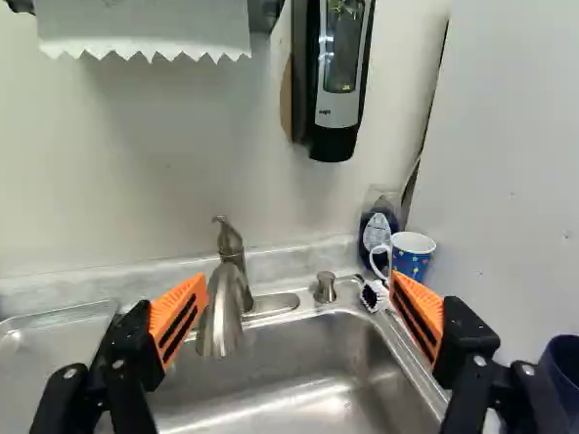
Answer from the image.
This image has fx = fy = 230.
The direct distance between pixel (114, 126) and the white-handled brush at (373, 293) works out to 583mm.
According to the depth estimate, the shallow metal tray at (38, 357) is 415mm from the camera.
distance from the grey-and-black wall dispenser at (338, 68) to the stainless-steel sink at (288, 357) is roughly 566mm
